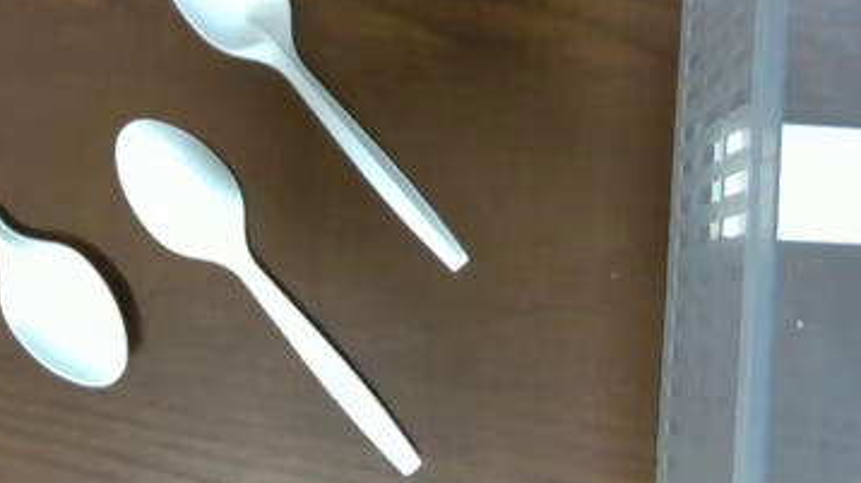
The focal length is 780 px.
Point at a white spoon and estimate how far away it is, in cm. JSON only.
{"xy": [176, 179], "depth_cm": 29.4}
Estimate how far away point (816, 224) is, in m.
0.300
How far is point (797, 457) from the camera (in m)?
0.296
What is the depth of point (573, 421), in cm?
29.6
